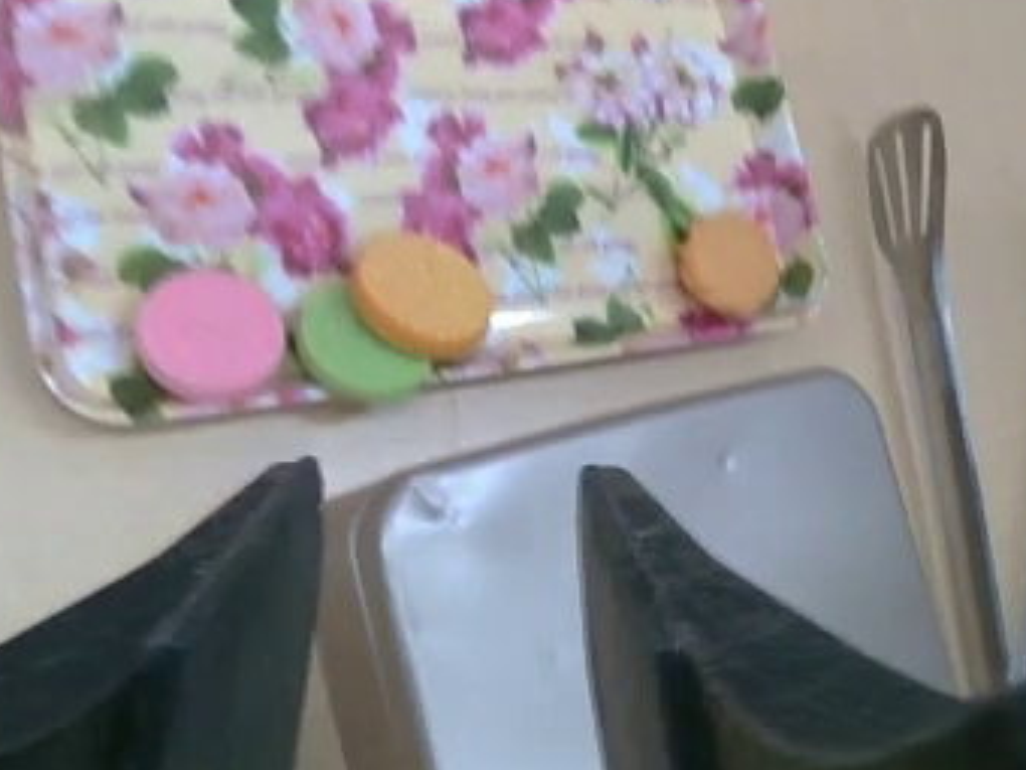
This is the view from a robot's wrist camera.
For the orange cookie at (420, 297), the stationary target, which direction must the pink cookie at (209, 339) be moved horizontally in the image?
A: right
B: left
A
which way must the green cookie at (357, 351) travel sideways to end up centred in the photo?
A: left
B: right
B
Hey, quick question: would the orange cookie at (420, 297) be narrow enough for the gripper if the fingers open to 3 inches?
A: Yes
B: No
A
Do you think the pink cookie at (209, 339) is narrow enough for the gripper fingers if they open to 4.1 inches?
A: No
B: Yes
B
